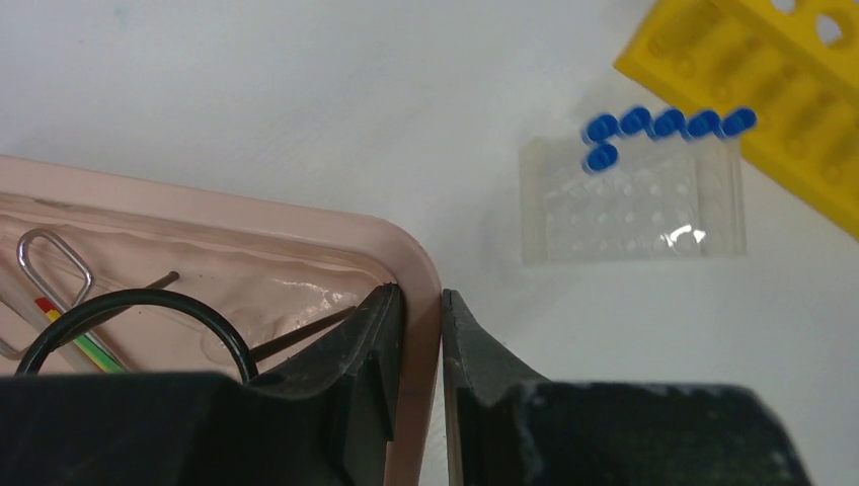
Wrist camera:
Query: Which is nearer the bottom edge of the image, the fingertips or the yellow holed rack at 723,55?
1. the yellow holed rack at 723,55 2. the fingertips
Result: 2
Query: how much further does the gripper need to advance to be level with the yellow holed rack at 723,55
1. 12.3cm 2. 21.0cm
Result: 2
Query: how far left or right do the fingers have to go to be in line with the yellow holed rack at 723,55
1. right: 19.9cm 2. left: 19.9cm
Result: 1
